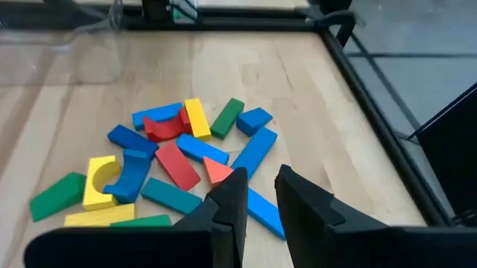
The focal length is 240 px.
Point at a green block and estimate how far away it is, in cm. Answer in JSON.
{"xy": [62, 196], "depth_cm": 27.3}
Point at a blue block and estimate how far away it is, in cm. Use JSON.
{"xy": [252, 155], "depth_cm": 33.5}
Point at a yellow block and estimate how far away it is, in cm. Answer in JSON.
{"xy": [201, 130], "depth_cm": 34.9}
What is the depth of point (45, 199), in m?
0.275
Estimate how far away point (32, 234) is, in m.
0.261
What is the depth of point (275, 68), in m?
0.476
